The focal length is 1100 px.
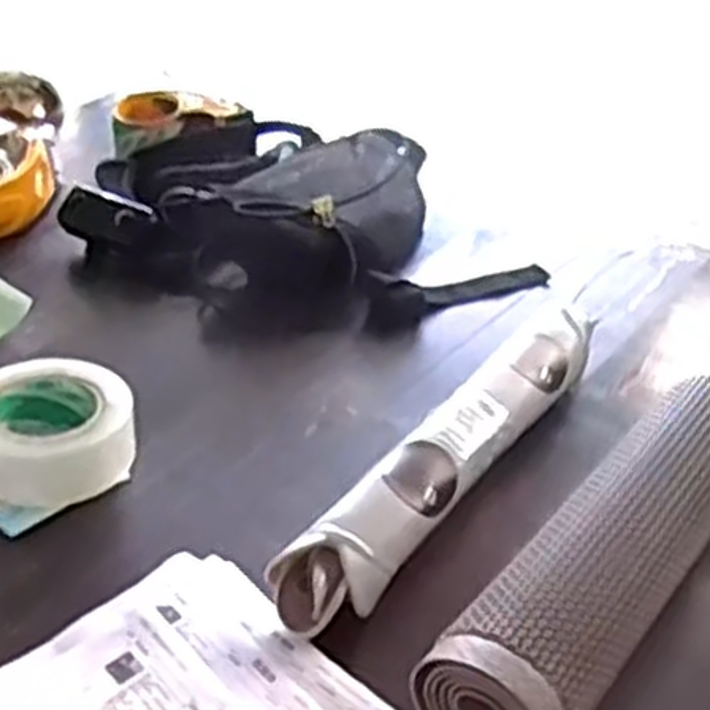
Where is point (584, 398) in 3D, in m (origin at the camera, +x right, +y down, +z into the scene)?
(0.196, 0.038, 0.938)

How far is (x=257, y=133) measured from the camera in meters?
1.203

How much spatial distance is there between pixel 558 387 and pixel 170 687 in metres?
0.394

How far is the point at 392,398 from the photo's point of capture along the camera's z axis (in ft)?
3.014

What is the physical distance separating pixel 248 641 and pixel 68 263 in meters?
0.495

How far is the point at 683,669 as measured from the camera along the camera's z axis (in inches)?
27.78

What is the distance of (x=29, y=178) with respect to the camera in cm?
107.7

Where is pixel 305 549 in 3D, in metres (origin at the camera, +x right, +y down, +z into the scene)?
(-0.032, 0.125, 0.701)

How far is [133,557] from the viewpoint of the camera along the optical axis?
2.428 feet

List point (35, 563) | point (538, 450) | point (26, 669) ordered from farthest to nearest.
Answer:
point (538, 450) → point (35, 563) → point (26, 669)

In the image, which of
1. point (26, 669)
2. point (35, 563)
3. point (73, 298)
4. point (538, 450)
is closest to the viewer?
point (26, 669)

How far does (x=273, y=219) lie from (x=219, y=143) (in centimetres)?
24.8

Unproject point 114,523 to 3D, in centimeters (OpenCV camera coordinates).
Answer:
(-17.0, 12.0, 77.7)

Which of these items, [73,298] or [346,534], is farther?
[73,298]

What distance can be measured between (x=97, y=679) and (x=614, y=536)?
1.093ft

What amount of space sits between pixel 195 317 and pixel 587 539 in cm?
47.8

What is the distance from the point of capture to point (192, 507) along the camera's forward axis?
79.0 centimetres

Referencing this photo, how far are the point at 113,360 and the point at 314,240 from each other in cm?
20.4

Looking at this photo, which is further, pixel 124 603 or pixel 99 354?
pixel 99 354

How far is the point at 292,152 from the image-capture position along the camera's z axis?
3.806 ft

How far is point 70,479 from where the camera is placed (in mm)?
775

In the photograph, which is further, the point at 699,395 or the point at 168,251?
the point at 168,251

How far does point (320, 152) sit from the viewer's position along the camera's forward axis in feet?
3.725
